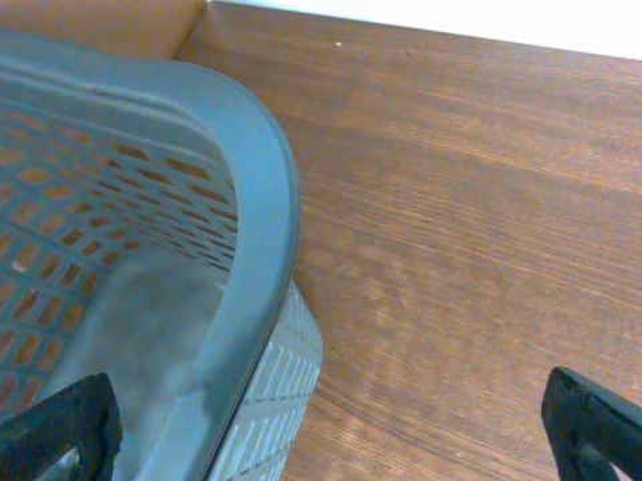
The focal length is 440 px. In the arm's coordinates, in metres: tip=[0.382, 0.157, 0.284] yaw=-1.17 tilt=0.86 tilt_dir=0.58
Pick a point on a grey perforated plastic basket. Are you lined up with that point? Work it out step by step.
Grey perforated plastic basket: at (100, 186)
Spot straight below the gripper: (406, 412)
Error right in the picture ≈ -0.186 m
Error up in the picture ≈ 0.140 m
Picture right, in the arm's axes = (cos(yaw), sin(yaw)) = (cos(-1.17), sin(-1.17)) = (0.390, -0.921)
Picture up, in the arm's axes = (-sin(yaw), cos(yaw)) = (0.921, 0.390)
Move = error right · picture right + error up · picture up = -0.186 · (0.390, -0.921) + 0.140 · (0.921, 0.390) = (0.056, 0.226) m
Target = tip + move = (0.382, 0.157) + (0.056, 0.226) = (0.438, 0.383) m
Distance to move = √(0.056² + 0.226²) = 0.233 m
Lined up (within 0.02 m)? 0.233 ≥ 0.02, so no
